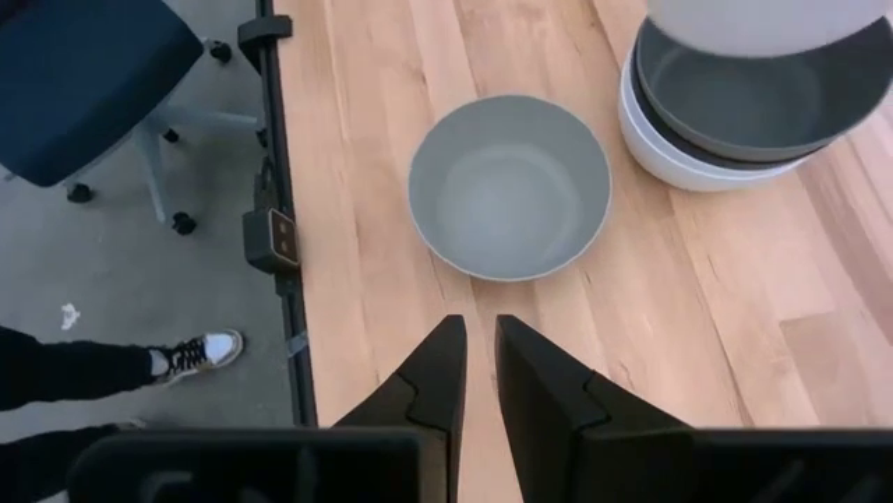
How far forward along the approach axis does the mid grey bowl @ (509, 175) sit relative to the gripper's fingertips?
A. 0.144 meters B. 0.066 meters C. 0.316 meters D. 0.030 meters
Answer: C
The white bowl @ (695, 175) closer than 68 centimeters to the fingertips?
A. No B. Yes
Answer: B
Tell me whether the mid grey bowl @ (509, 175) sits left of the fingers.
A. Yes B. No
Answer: B
